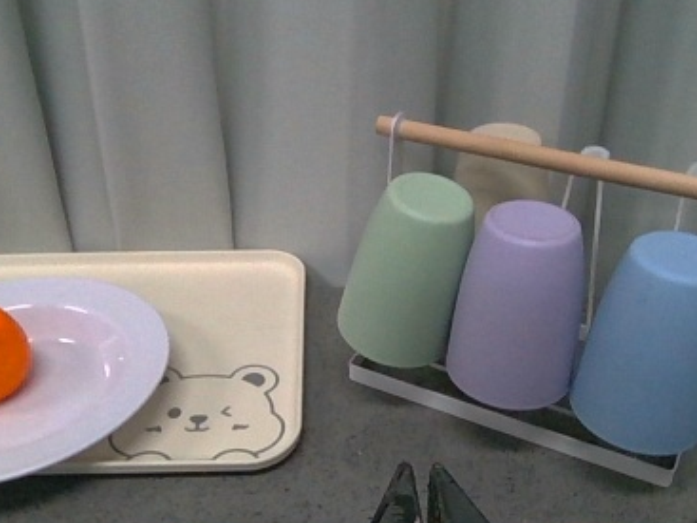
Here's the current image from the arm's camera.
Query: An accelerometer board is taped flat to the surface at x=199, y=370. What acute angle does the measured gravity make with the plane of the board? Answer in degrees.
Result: about 89 degrees
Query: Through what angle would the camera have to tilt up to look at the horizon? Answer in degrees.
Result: about 29 degrees
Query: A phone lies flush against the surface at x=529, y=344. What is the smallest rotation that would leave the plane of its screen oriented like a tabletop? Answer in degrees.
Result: about 86 degrees
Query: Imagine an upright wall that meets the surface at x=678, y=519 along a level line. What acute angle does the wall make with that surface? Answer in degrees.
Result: about 90 degrees
